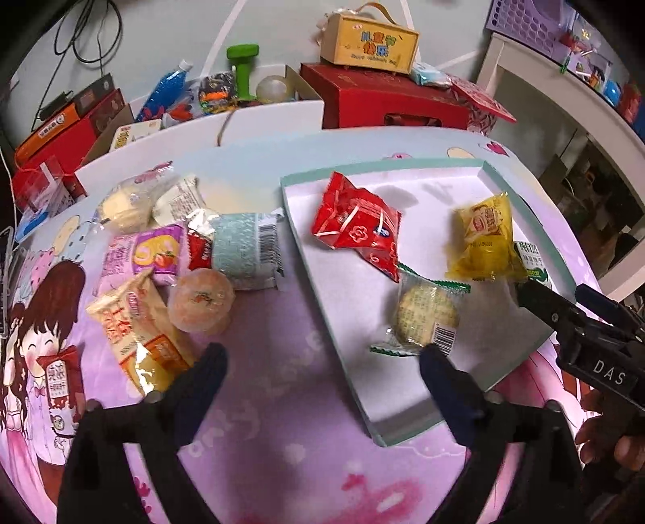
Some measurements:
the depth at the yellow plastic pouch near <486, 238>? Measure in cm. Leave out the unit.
17.5

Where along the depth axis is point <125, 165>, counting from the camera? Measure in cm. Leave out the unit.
25.2

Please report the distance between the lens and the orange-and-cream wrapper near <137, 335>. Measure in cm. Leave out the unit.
12.0

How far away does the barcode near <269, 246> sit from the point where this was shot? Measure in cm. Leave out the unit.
18.1

